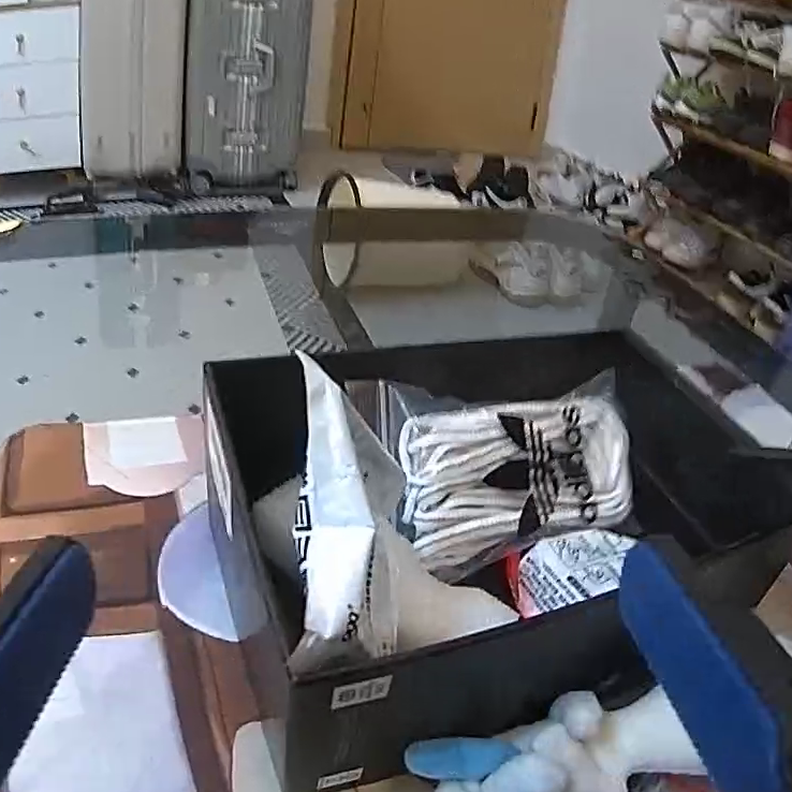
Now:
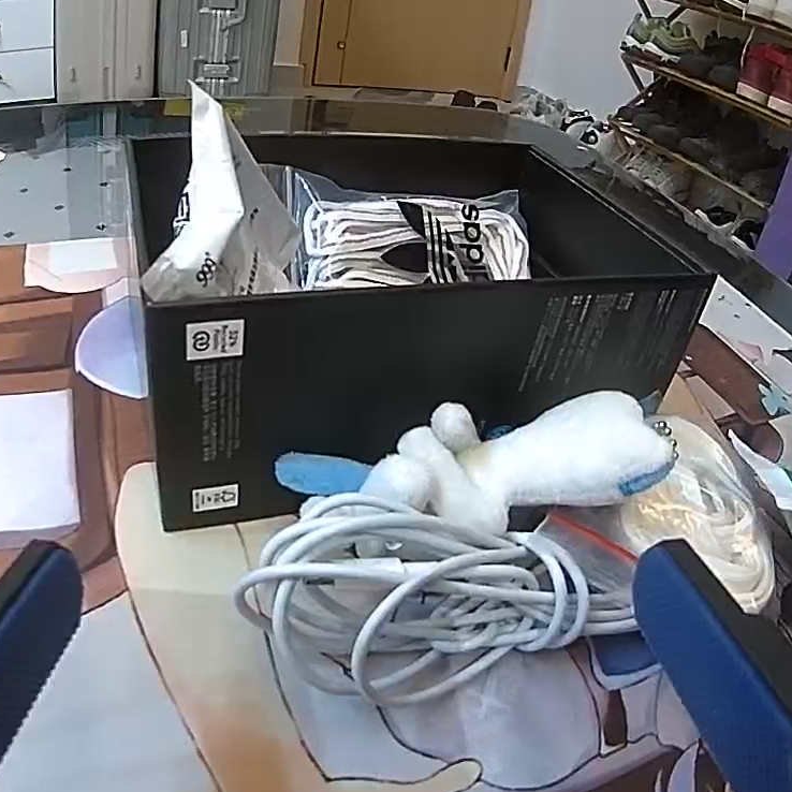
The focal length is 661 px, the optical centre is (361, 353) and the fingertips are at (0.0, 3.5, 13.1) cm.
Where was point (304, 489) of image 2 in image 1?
[434, 776]
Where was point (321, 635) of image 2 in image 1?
out of view
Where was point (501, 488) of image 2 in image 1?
[623, 766]
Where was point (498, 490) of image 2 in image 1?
[620, 769]
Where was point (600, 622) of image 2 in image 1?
out of view
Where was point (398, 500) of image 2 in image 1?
out of view
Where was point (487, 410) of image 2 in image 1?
[603, 665]
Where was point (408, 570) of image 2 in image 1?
out of view
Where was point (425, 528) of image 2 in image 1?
out of view
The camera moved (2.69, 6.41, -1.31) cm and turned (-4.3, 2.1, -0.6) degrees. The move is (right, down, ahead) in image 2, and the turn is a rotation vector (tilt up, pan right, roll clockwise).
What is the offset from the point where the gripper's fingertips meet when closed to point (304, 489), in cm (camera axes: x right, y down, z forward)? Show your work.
Same point in image 1: (434, 776)
Lens distortion: too large to triangulate
Estimated depth ≈ 16.9 cm
Right of the camera = (x - centre x) · depth / focal length = (304 - 361) · 16.9 / 661 = -1.5 cm
Down from the camera = (y - centre y) · depth / focal length = (489 - 353) · 16.9 / 661 = 3.5 cm
From the fingertips = (right, down, depth) - fingertips = (-1.5, 3.5, 16.9) - (0.0, 3.5, 13.1) = (-1.5, 0.0, 3.8) cm
Is that point where the fingertips would close? no
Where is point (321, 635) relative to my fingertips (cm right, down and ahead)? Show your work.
Same point in image 1: out of view, so can't triangulate
Estimated depth ≈ 14.6 cm
Right of the camera ≈ -0.9 cm
Down from the camera ≈ 6.7 cm
From the fingertips = (right, down, depth) - fingertips = (-0.9, 6.7, 14.6) - (0.0, 3.5, 13.1) = (-0.9, 3.2, 1.5) cm
Is that point where the fingertips would close? no
